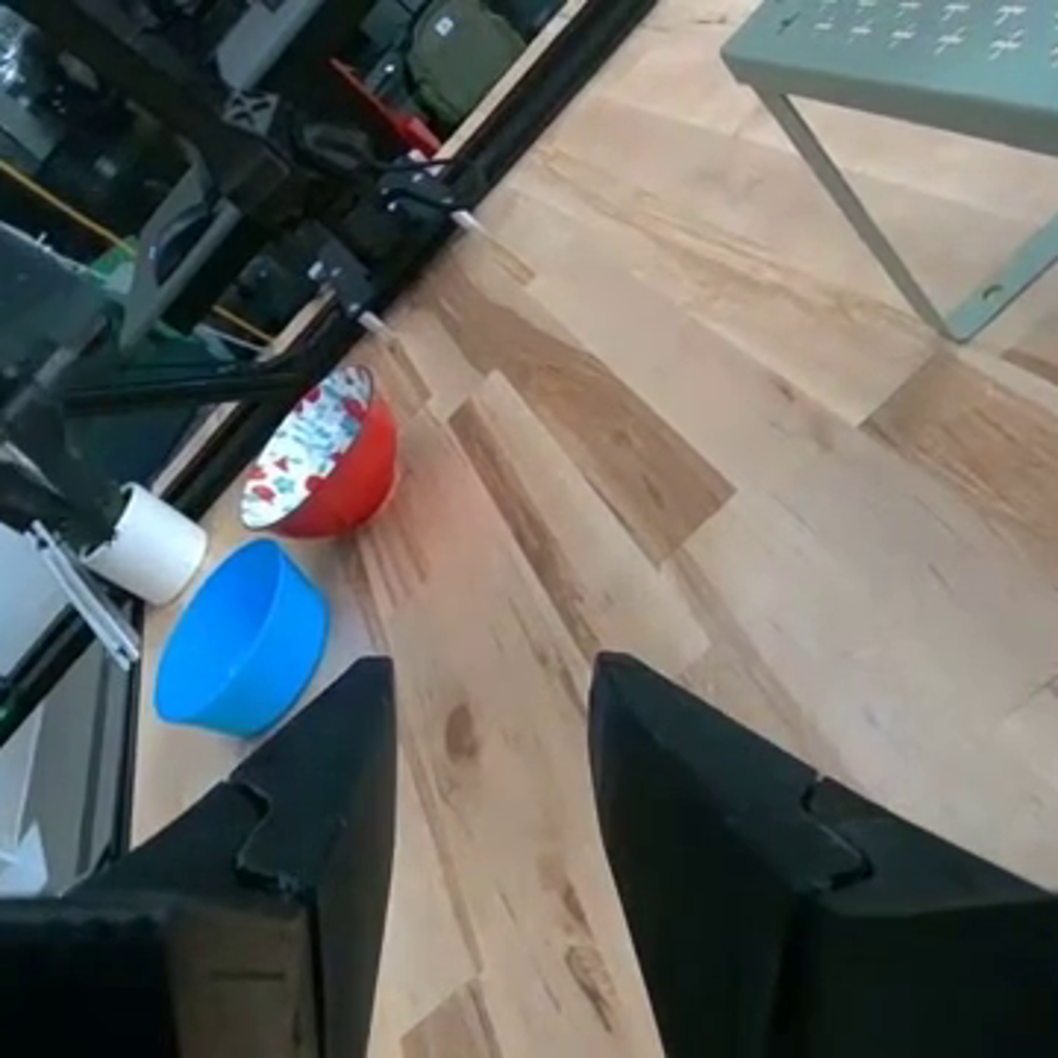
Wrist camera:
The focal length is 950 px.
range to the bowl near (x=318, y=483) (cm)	57.3
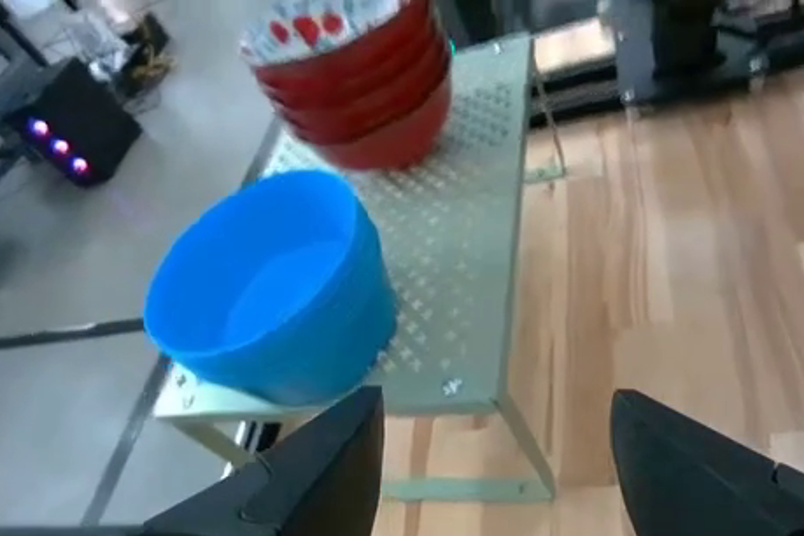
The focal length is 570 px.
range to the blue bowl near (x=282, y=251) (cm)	33.6
